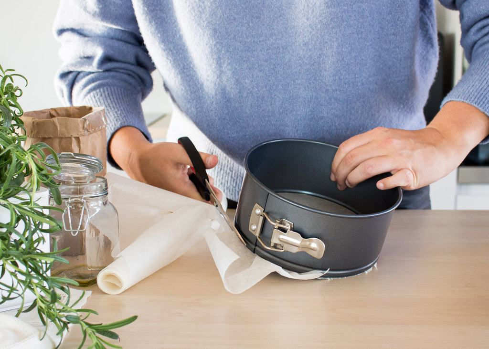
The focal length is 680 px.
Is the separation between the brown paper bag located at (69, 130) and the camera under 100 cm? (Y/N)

Y.

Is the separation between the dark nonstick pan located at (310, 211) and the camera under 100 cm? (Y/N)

Y.

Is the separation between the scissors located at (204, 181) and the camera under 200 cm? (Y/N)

Y.

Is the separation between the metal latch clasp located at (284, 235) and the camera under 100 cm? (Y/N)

Y.

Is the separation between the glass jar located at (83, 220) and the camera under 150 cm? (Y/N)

Y.

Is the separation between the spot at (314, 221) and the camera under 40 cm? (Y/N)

N.

